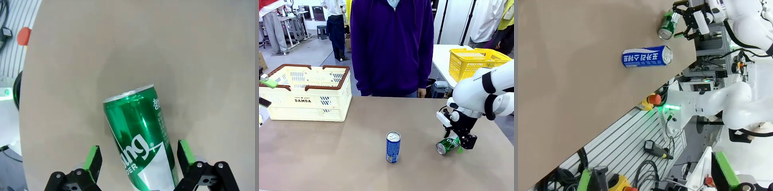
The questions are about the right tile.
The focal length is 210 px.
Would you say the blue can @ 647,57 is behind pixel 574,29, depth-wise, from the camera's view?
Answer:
Yes
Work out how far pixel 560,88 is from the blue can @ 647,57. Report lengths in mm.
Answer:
230mm
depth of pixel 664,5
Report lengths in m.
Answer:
0.777m
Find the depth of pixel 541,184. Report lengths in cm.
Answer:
46.4cm
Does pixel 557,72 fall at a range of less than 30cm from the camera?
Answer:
No
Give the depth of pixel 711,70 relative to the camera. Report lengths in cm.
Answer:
288.5cm
